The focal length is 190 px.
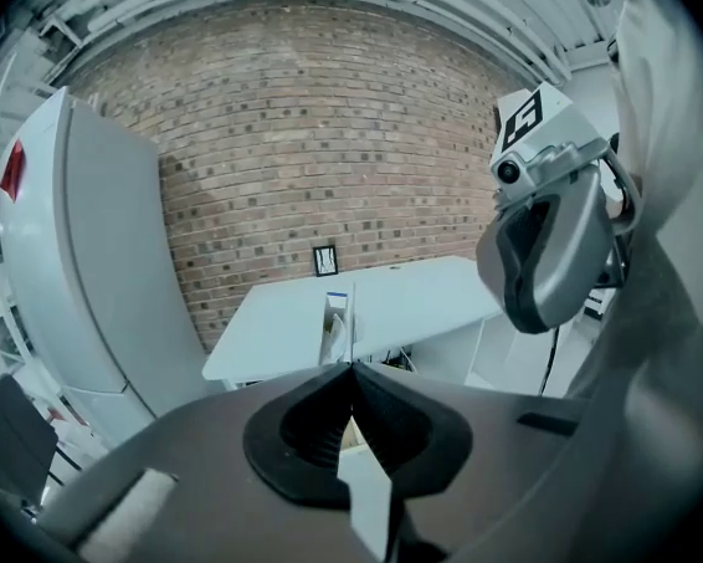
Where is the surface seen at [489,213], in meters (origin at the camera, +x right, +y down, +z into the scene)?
(1.040, -0.498, 1.171)

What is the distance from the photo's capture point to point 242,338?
481 millimetres

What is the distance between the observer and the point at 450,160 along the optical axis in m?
0.959

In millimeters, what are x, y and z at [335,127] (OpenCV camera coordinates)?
(-72, -746, 743)

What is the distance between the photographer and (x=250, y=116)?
0.617m

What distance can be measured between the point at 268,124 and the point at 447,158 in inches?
40.22

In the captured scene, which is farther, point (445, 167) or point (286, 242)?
point (445, 167)

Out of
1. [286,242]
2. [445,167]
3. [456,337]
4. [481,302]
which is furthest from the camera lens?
[445,167]

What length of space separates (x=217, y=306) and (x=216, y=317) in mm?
68

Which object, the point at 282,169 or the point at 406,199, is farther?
the point at 406,199

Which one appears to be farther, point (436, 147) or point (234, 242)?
point (436, 147)

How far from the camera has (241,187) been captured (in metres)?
0.720

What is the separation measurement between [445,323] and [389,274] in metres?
0.447

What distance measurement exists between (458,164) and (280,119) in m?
1.073

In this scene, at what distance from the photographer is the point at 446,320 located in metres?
0.504

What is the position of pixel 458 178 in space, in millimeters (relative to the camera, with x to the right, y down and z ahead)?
(696, -654, 1014)

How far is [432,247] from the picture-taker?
1110 mm

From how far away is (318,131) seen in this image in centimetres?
73.0

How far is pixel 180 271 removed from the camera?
2.432 feet

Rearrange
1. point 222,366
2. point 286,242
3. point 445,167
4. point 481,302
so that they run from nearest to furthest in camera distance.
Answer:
point 222,366, point 481,302, point 286,242, point 445,167

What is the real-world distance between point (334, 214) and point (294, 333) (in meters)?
0.617

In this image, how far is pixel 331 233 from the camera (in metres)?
0.910

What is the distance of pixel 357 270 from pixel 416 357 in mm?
641
